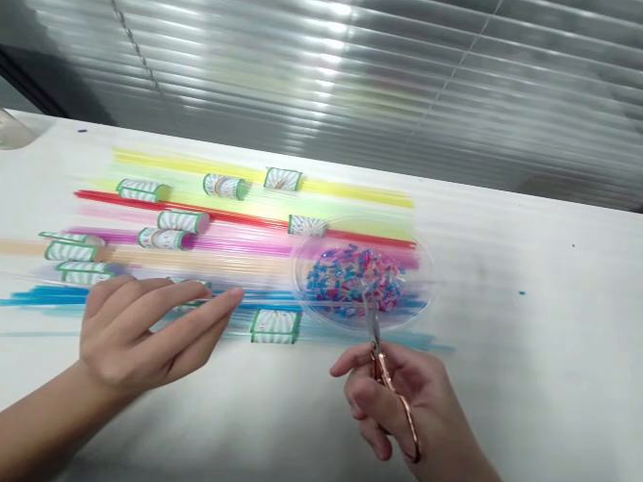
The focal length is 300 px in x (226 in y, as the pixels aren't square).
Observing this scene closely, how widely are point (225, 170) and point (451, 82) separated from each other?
12.54 inches

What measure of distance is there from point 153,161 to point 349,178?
246mm

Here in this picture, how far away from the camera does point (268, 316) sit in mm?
311

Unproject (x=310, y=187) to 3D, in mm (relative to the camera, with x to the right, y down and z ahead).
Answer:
(-14, -92, 383)

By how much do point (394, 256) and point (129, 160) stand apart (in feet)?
1.162

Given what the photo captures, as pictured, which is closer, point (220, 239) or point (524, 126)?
point (220, 239)

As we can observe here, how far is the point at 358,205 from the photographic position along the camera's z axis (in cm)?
37.4

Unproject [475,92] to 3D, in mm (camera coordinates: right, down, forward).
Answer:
(195, -248, 335)

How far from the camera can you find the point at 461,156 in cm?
49.1

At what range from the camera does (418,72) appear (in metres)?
0.324

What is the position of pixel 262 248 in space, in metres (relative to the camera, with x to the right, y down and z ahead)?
(-0.064, 0.009, 0.345)

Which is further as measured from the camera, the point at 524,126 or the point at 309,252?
the point at 524,126

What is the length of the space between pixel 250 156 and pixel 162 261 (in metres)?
0.200

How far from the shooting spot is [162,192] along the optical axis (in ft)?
1.131

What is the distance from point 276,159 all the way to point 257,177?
4.9 cm

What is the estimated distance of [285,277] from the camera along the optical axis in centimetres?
32.8

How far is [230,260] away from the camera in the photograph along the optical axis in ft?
1.110

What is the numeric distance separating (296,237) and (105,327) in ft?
0.625

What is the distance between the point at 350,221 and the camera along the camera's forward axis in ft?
1.190

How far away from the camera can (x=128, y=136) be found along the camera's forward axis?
379mm
